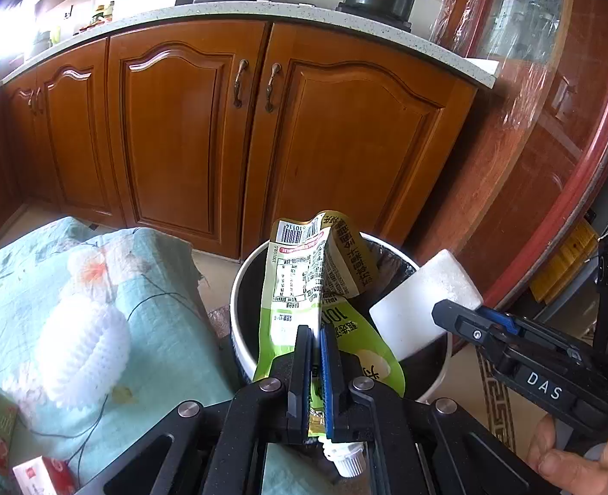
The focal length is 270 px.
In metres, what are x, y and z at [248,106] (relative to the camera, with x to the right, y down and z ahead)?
(-0.123, -0.306, 0.514)

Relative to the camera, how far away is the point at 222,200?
2.266 ft

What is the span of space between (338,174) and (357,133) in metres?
0.112

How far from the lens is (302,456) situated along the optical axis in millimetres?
155

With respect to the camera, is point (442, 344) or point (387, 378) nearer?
point (387, 378)

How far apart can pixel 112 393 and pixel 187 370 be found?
67 mm

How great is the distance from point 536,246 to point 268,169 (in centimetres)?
57.3

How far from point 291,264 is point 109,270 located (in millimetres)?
200

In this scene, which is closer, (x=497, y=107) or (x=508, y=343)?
(x=508, y=343)

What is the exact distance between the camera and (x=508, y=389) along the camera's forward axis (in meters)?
0.695

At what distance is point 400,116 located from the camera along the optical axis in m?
0.495

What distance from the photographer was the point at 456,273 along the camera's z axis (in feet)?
0.534

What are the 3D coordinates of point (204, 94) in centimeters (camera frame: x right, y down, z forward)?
(-22.7, -34.8, 50.2)

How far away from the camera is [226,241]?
2.596 ft

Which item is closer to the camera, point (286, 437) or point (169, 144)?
point (286, 437)

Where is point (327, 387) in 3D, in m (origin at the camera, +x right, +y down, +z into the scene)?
(0.007, 0.045, 0.077)

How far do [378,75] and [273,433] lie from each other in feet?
1.893

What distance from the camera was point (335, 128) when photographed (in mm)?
537

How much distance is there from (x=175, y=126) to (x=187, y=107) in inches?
2.41

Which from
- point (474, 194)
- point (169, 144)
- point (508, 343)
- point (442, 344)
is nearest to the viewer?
point (508, 343)

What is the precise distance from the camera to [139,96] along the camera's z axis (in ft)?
1.642

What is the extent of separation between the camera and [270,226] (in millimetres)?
736

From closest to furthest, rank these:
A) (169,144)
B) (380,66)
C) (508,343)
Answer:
1. (508,343)
2. (380,66)
3. (169,144)
